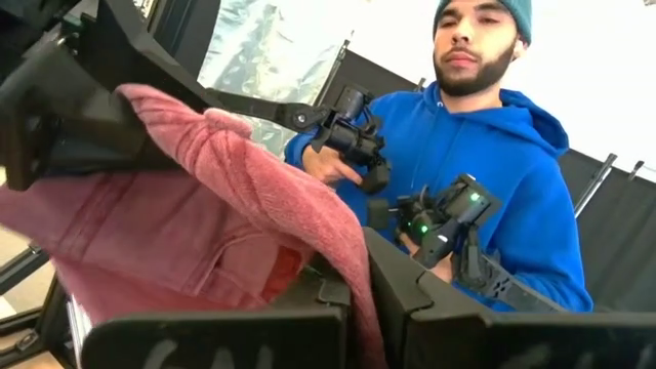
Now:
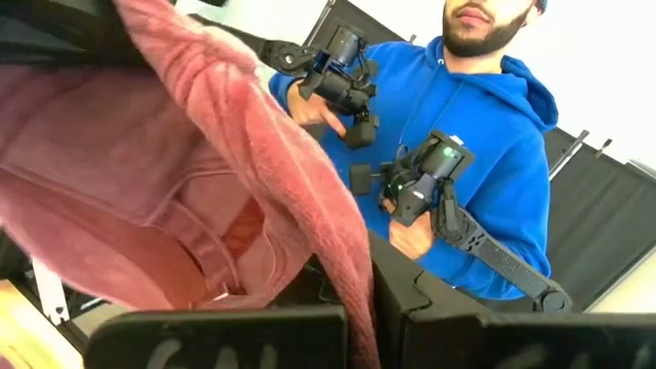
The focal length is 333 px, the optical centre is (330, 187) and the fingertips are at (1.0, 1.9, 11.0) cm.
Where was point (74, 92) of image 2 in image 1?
[128, 192]
